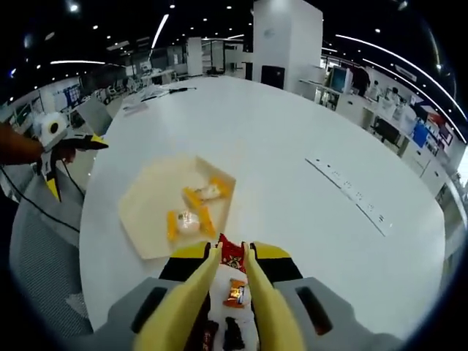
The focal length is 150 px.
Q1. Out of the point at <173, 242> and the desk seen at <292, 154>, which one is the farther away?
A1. The desk seen at <292, 154>

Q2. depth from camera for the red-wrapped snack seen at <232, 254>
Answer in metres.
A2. 0.119 metres

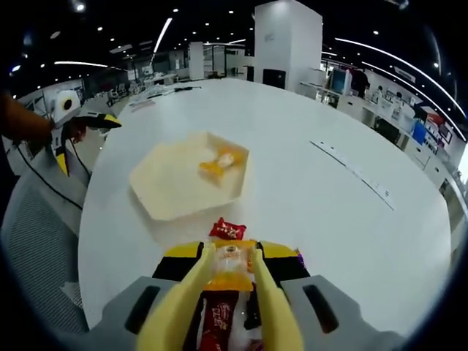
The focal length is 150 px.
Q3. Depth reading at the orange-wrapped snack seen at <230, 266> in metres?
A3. 0.134 metres

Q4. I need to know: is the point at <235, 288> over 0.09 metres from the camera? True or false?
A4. True

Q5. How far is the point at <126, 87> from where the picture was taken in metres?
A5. 4.512 metres

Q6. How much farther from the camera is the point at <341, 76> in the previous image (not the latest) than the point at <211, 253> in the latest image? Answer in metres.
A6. 1.306 metres

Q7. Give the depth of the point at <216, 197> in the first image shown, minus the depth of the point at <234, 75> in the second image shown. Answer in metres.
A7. -5.274 metres

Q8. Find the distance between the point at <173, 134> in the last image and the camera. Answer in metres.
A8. 0.409 metres

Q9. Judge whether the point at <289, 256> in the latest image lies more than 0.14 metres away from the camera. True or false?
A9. False

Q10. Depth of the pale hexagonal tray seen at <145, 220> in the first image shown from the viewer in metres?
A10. 0.236 metres

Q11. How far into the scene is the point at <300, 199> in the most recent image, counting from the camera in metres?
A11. 0.233 metres

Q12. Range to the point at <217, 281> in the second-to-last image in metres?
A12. 0.174 metres

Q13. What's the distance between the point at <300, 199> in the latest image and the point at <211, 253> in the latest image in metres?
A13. 0.187 metres

